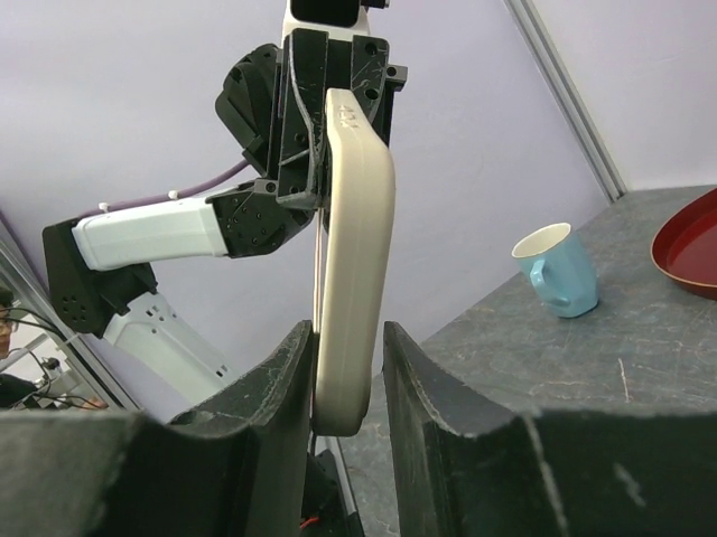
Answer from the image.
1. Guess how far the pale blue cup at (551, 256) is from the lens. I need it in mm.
around 544 millimetres
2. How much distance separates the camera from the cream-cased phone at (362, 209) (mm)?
around 97 millimetres
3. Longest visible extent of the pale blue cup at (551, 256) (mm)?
around 126 millimetres
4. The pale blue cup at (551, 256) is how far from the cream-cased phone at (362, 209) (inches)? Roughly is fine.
around 20 inches
